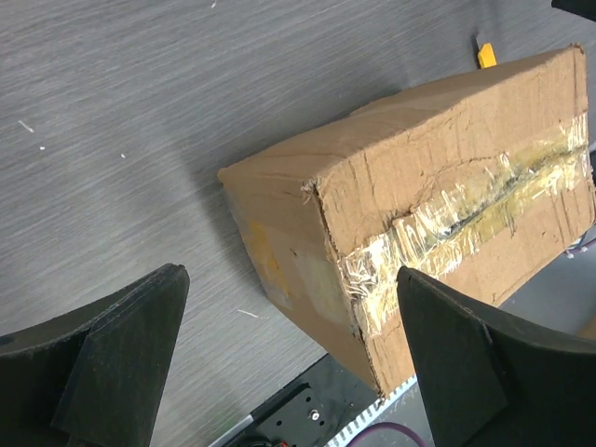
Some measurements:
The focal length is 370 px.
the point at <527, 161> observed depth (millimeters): 259
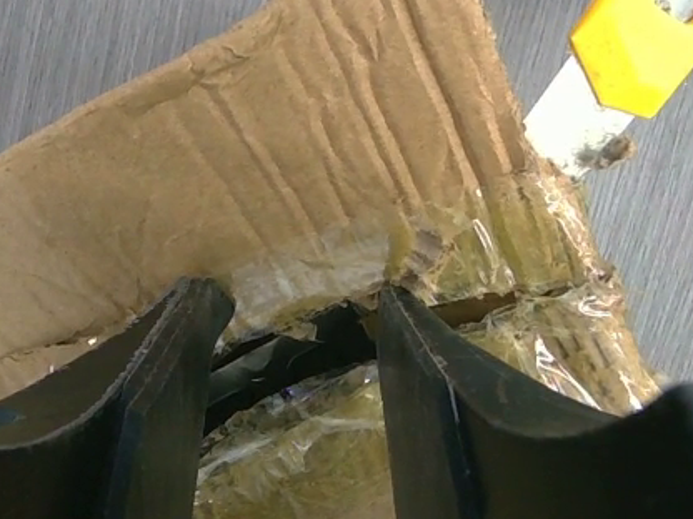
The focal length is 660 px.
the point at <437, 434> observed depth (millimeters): 86
